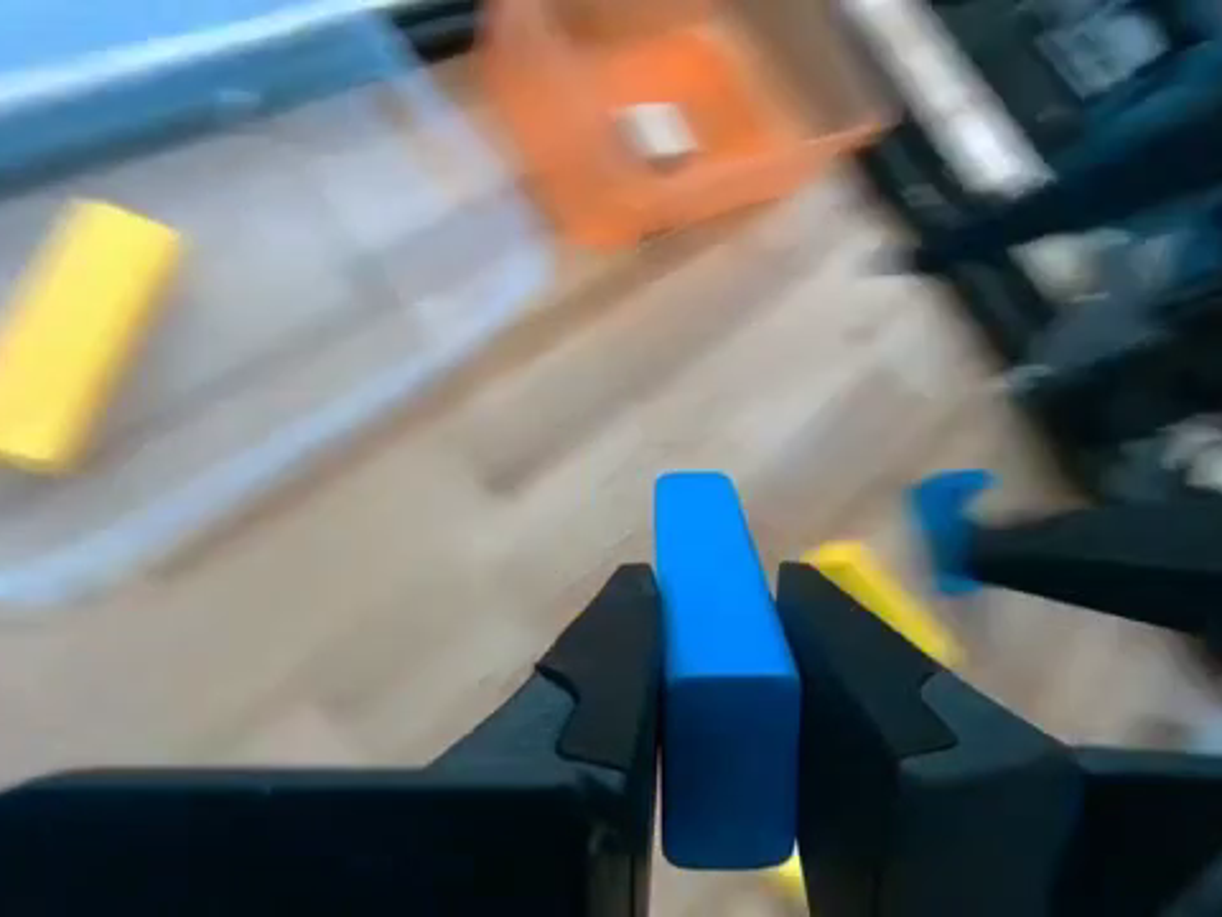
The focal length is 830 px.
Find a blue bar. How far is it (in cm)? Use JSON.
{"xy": [711, 599], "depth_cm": 9.3}
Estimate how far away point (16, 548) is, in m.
0.245
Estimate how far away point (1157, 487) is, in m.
0.510
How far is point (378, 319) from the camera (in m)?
0.326
